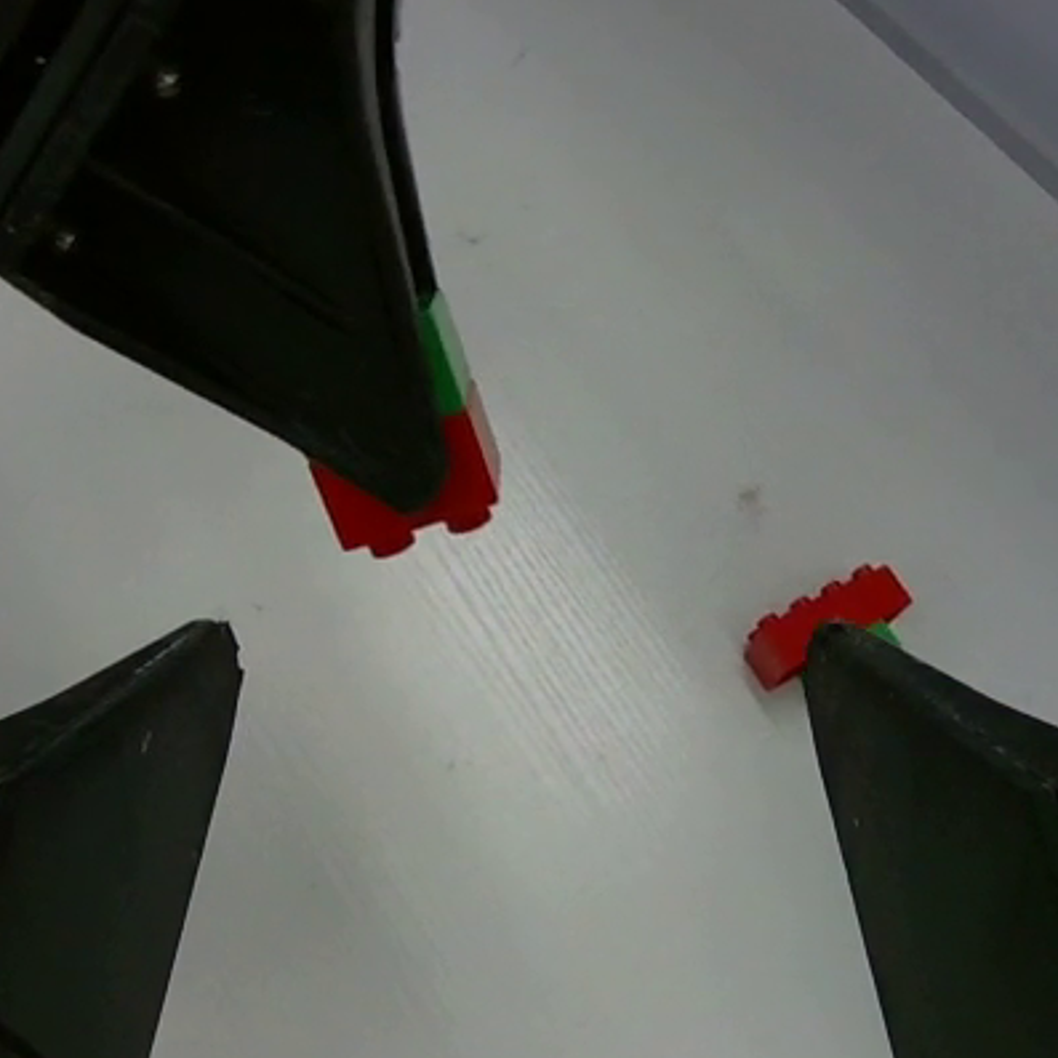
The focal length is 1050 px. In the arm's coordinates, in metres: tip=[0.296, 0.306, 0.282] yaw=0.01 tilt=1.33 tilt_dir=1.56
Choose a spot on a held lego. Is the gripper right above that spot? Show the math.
Held lego: pixel (470, 475)
Going straight down, the gripper lands at: (479, 885)
Error right in the picture ≈ -0.008 m
Error up in the picture ≈ 0.041 m
Picture right, in the arm's axes = (cos(yaw), sin(yaw)) = (cos(0.01), sin(0.01)) = (1.000, 0.010)
Picture up, in the arm's axes = (-sin(yaw), cos(yaw)) = (-0.010, 1.000)
Move = error right × picture right + error up × picture up = -0.008 × (1.000, 0.010) + 0.041 × (-0.010, 1.000) = (-0.008, 0.041) m
Goal = tip + move = (0.296, 0.306) + (-0.008, 0.041) = (0.288, 0.347) m
Distance to move = √((-0.008)² + 0.041²) = 0.042 m
Lined up (within 0.02 m)? 0.042 ≥ 0.02, so no
